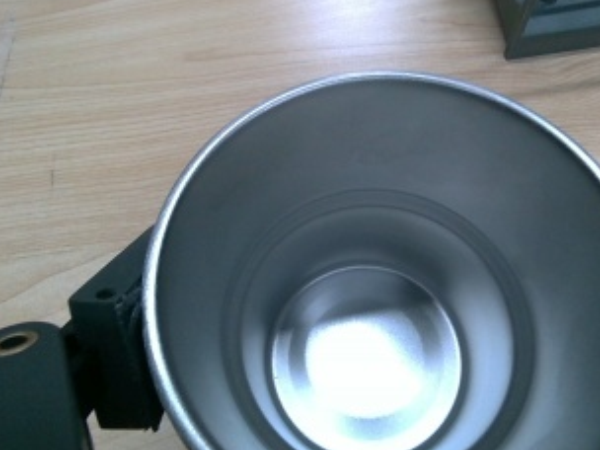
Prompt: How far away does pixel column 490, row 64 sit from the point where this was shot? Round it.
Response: 19 cm

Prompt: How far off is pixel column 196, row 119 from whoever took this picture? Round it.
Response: 19 cm

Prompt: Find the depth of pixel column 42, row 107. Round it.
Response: 20 cm

